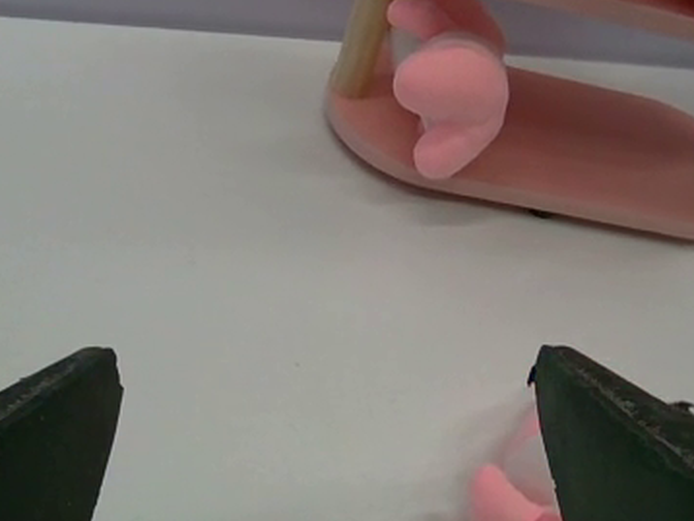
range to the spot at x=479, y=456: 450 millimeters.
depth at the spot at x=125, y=413: 417 millimeters.
camera depth of the spot at x=37, y=126: 548 millimeters.
lens-to-spot at x=76, y=403 distance: 126 millimeters.
the spot at x=375, y=144 depth from viewpoint: 586 millimeters.
proximity winner the spot at x=204, y=332 vs the spot at x=375, y=103: The spot at x=204, y=332.
d(the spot at x=76, y=403, the spot at x=375, y=144): 479 millimeters.
